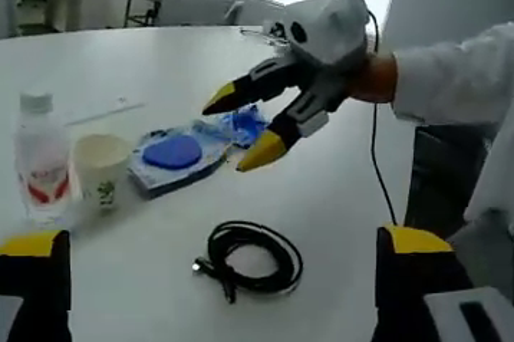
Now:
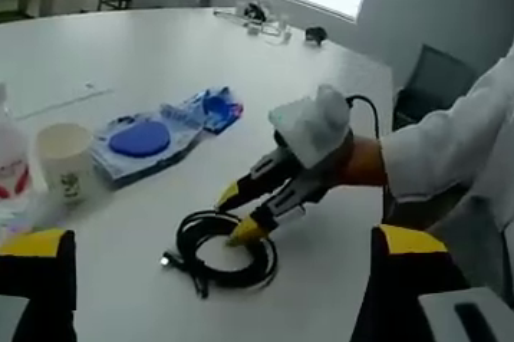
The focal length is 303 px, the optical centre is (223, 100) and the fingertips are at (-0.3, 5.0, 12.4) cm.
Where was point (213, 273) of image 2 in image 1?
[241, 279]
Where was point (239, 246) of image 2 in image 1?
[265, 254]
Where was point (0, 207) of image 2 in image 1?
[38, 211]
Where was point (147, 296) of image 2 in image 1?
[177, 300]
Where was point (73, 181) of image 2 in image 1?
[109, 190]
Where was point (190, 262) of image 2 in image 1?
[219, 268]
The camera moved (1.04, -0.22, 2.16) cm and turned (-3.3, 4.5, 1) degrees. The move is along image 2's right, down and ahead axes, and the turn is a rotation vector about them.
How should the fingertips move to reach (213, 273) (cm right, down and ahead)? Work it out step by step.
Match in image 1: (241, 279)
Lens distortion: too large to triangulate
Depth ≈ 27.5 cm
Right of the camera ≈ -1.1 cm
Down from the camera ≈ 17.8 cm
Offset = (right, down, depth) - fingertips = (-1.1, 17.8, 27.5) - (-0.3, 5.0, 12.4) = (-0.8, 12.8, 15.1) cm
Between the fingers? no
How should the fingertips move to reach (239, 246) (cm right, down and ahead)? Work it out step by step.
Match in image 1: (265, 254)
Lens distortion: too large to triangulate
Depth ≈ 33.3 cm
Right of the camera ≈ 1.9 cm
Down from the camera ≈ 17.4 cm
Offset = (right, down, depth) - fingertips = (1.9, 17.4, 33.3) - (-0.3, 5.0, 12.4) = (2.2, 12.4, 20.9) cm
Between the fingers? no
